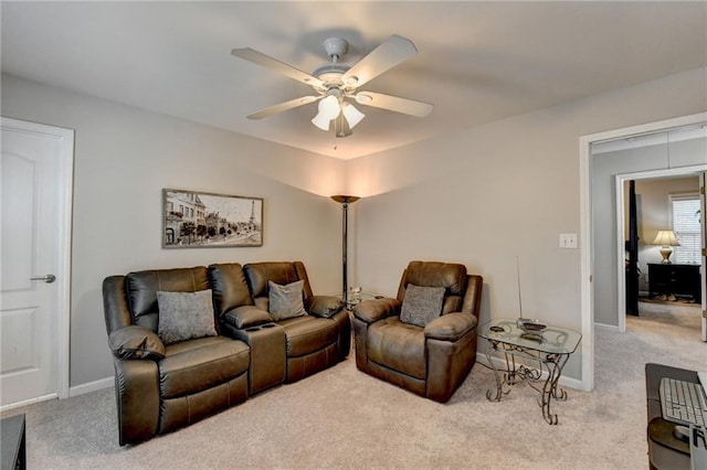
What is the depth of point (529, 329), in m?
2.577
